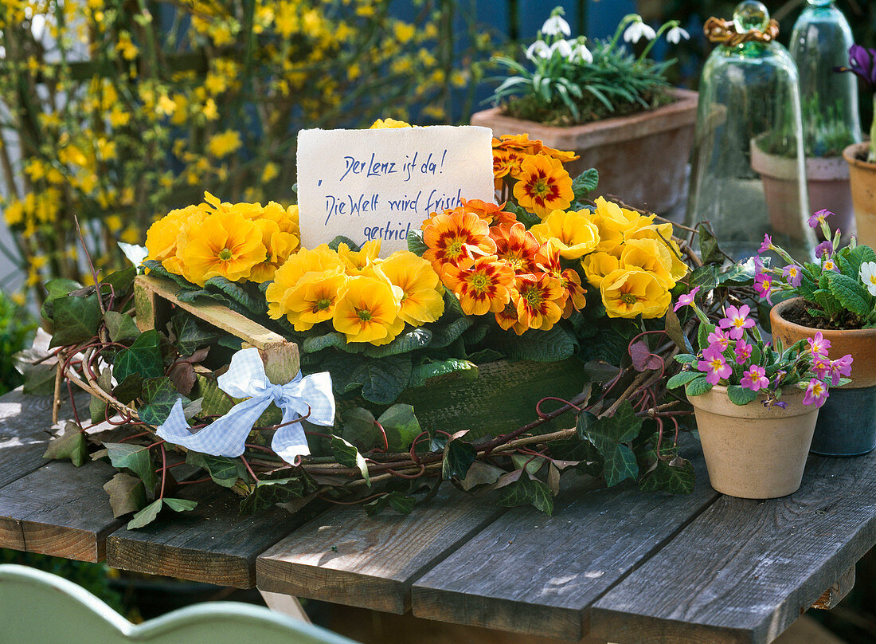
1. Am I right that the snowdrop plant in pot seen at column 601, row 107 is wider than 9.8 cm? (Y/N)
Y
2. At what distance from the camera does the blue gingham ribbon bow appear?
~93 cm
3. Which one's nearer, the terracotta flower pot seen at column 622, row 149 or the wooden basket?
the wooden basket
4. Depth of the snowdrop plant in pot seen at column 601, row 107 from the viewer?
~145 cm
